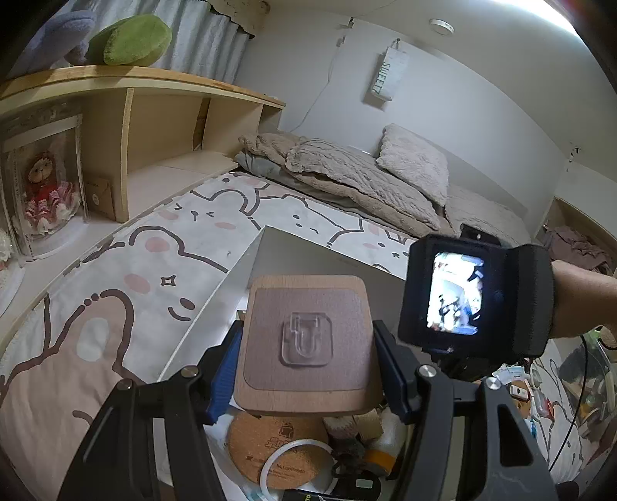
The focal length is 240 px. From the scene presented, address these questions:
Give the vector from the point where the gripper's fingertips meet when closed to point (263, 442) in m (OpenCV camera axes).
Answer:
(-0.037, 0.122, 0.032)

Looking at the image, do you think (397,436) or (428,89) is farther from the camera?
(428,89)

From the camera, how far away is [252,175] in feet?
2.705

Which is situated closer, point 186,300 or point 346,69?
point 186,300

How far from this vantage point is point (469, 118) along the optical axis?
35.27 inches

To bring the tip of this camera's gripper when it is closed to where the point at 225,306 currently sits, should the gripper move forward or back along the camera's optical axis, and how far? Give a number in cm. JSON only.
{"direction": "forward", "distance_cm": 11.2}

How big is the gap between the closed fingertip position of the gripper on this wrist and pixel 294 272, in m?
0.221

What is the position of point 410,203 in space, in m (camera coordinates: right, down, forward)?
(0.420, -0.245, 0.869)

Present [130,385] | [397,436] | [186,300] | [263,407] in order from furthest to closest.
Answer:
[186,300] > [397,436] > [263,407] > [130,385]

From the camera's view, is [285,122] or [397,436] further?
[285,122]

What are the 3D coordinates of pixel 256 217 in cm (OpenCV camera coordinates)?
(-12.5, -12.0, 58.4)

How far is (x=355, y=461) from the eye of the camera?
15.4 cm

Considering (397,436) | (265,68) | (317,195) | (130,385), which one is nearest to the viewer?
(130,385)

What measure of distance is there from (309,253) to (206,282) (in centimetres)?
16.8

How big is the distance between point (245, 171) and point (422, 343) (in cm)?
88.4

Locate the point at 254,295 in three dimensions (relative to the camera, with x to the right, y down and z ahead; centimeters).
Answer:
(-2.7, 1.6, 12.1)

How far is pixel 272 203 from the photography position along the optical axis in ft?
2.221

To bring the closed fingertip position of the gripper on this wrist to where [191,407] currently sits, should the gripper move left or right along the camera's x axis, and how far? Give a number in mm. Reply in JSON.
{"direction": "left", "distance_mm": 35}

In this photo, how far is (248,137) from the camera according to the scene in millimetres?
803

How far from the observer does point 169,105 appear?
1.865 ft

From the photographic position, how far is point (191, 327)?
147 mm

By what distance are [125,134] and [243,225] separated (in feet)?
1.099

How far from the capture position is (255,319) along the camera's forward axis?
0.111 meters

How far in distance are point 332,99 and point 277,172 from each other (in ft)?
2.016

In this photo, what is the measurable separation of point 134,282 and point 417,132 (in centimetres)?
134.8

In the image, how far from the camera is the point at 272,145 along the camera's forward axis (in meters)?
0.825

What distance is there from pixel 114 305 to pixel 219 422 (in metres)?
0.207
